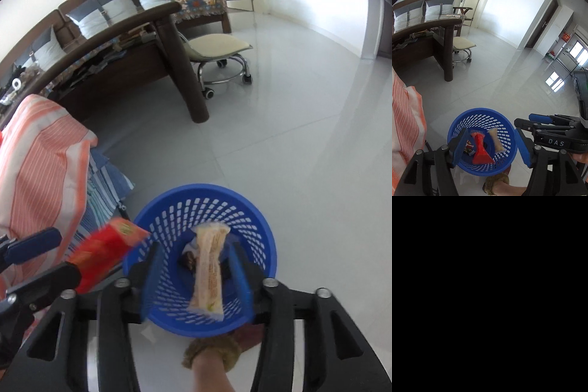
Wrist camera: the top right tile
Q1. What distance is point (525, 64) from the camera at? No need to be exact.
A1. 134 cm from the camera.

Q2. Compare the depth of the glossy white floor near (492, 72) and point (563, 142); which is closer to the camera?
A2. It looks like point (563, 142) is nearer.

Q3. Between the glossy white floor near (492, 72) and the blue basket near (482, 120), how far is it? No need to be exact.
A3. ~62 cm

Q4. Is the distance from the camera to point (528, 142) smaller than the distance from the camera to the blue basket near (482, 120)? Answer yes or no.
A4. yes

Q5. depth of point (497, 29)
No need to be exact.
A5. Roughly 174 cm.

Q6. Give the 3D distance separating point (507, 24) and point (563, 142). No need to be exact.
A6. Roughly 222 cm in a straight line.

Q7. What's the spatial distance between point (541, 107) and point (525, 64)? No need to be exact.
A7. I'd say 80 cm.

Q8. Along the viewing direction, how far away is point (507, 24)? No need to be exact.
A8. About 153 cm.

